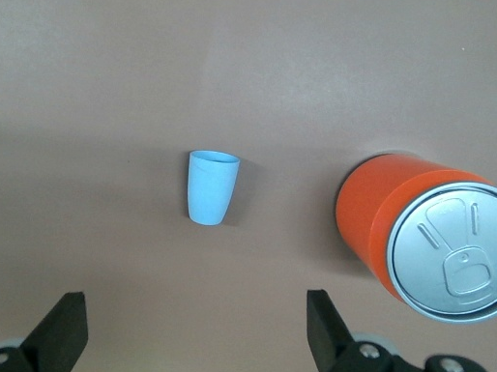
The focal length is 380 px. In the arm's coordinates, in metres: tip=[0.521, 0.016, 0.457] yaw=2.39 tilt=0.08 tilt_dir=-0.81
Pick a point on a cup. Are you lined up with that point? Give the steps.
Cup: pixel (214, 169)
Where the gripper would land: (234, 169)
Gap right in the image ≈ -0.029 m
Gap up in the image ≈ 0.003 m
Image right, in the arm's axes = (cos(yaw), sin(yaw)) = (cos(2.39), sin(2.39)) = (-0.731, 0.683)
Image up, in the arm's axes = (-sin(yaw), cos(yaw)) = (-0.683, -0.731)
Move = gap right × image right + gap up × image up = -0.029 × (-0.731, 0.683) + 0.003 × (-0.683, -0.731) = (0.019, -0.022) m
Goal = tip + move = (0.521, 0.016) + (0.019, -0.022) = (0.540, -0.006) m
Distance to move = √(0.019² + (-0.022)²) = 0.029 m
Lined up (within 0.02 m)? 0.029 ≥ 0.02, so no
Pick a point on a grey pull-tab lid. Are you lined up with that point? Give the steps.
Grey pull-tab lid: pixel (458, 242)
Where the gripper would land: (234, 169)
Gap right in the image ≈ 0.255 m
Gap up in the image ≈ -0.062 m
Image right, in the arm's axes = (cos(yaw), sin(yaw)) = (cos(2.39), sin(2.39)) = (-0.731, 0.683)
Image up, in the arm's axes = (-sin(yaw), cos(yaw)) = (-0.683, -0.731)
Move = gap right × image right + gap up × image up = 0.255 × (-0.731, 0.683) + (-0.062) × (-0.683, -0.731) = (-0.144, 0.219) m
Goal = tip + move = (0.521, 0.016) + (-0.144, 0.219) = (0.377, 0.235) m
Distance to move = √((-0.144)² + 0.219²) = 0.262 m
Lined up (within 0.02 m)? 0.262 ≥ 0.02, so no
